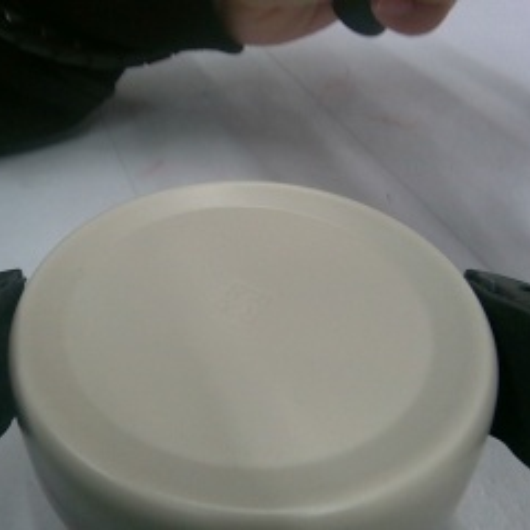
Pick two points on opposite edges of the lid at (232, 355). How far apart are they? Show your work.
Real size ≈ 7.2 cm
Edge pixels: (12, 355), (495, 355)
Size in the image = 495 - 12 = 483 px
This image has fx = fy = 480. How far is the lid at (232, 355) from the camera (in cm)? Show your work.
Depth = focal length * real size / size in the image = 480 * 7.2 / 483 = 7.2 cm
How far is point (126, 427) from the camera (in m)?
0.063
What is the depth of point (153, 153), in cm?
20.1
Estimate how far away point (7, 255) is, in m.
0.173
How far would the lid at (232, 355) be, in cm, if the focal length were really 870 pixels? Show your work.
Depth = focal length * real size / size in the image = 870 * 7.2 / 483 = 13.0 cm
